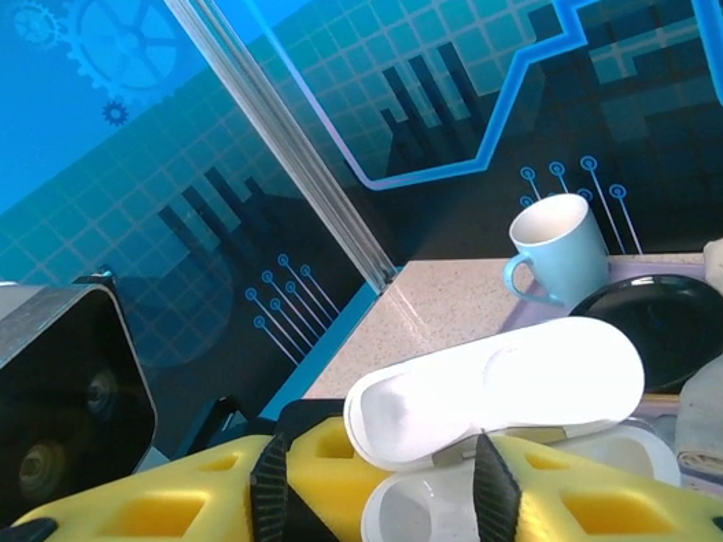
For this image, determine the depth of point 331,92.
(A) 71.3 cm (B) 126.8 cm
(A)
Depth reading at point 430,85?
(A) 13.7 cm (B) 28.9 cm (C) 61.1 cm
(C)
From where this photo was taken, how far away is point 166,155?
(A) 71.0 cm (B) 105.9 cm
(A)
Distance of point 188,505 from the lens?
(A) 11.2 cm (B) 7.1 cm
(B)
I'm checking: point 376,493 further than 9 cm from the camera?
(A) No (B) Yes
(B)
